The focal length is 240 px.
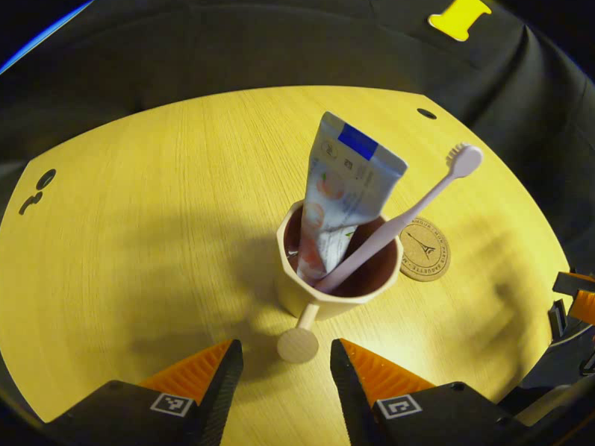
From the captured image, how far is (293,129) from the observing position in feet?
1.176

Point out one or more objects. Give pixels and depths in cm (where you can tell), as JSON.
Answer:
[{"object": "desktop", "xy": [126, 263], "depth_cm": 21.1}, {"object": "cup", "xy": [350, 300]}]

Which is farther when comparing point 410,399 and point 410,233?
point 410,233

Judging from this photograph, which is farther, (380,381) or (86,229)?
(86,229)

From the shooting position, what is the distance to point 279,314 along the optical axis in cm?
20.6

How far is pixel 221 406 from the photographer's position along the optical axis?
7.3 centimetres

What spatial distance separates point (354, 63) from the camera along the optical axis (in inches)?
15.31

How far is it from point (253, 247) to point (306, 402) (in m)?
0.185

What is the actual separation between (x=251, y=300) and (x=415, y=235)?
0.695 ft

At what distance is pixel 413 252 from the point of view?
0.852 feet

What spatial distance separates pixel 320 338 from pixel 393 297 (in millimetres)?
92

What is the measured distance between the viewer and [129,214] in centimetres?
24.3

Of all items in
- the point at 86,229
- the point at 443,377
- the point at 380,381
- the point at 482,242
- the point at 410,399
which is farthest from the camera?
the point at 482,242

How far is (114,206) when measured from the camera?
247 millimetres

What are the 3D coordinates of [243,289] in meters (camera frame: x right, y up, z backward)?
(-0.051, -0.072, -0.216)

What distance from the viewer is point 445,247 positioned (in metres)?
0.270

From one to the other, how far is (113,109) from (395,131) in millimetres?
544

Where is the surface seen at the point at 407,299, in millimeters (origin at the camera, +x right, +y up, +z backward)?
(121, -92, -228)
